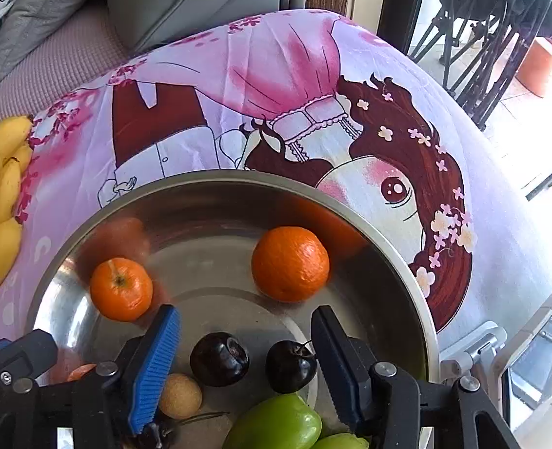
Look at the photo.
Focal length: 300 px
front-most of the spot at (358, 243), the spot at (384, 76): the spot at (358, 243)
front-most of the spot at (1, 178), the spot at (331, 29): the spot at (1, 178)
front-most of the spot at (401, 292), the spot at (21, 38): the spot at (401, 292)
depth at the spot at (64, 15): 12 in
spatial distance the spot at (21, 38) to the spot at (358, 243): 22 in
